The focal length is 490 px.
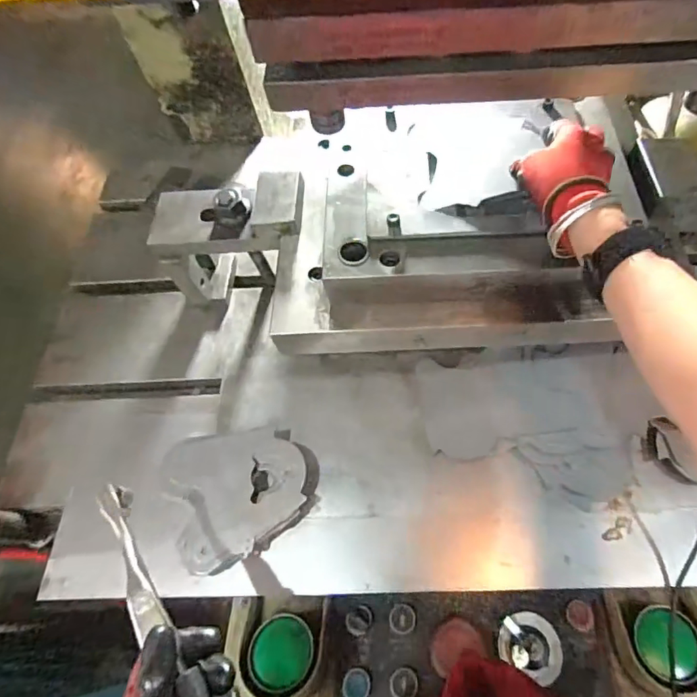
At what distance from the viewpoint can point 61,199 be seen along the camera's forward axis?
7.507ft

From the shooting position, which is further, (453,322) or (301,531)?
(301,531)

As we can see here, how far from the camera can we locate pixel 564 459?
0.513 metres

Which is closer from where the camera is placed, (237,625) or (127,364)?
(237,625)

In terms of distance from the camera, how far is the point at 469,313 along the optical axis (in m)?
0.493

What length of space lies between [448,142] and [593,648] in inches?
22.64

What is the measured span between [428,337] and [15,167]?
8.077 ft

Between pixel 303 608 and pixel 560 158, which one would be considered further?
pixel 303 608

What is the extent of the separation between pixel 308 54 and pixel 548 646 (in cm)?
59.9

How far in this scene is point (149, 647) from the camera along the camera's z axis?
0.359 meters

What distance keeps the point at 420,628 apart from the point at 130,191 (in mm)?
770

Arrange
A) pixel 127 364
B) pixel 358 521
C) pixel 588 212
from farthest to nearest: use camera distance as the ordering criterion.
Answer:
pixel 127 364 → pixel 358 521 → pixel 588 212

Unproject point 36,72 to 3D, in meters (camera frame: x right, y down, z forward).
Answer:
(-1.405, -1.263, 2.301)

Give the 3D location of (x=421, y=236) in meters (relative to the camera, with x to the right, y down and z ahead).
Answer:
(0.073, -0.111, 0.465)

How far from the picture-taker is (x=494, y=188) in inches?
18.38

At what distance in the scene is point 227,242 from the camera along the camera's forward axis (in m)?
0.577

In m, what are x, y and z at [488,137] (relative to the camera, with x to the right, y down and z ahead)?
(0.153, -0.229, 0.500)

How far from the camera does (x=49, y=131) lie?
90.32 inches

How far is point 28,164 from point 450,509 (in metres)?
2.522

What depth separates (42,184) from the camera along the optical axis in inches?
90.45

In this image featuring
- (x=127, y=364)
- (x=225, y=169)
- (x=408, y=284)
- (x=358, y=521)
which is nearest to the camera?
(x=408, y=284)

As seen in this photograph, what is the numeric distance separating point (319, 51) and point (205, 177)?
24.88 inches

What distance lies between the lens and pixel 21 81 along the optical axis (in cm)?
228.0
